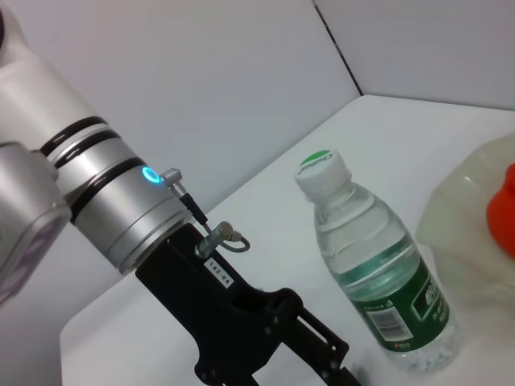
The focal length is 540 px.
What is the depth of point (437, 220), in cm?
44.5
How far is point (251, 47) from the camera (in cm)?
82.2
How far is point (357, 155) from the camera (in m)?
0.739
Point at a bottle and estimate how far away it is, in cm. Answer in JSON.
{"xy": [376, 278], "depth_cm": 35.3}
